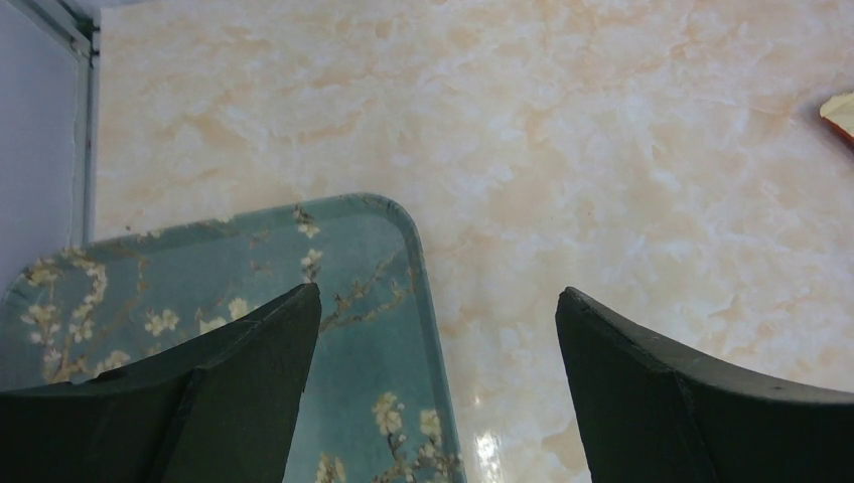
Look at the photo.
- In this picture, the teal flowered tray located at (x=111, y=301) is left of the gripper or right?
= left
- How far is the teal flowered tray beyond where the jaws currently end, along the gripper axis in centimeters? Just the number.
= 9.1
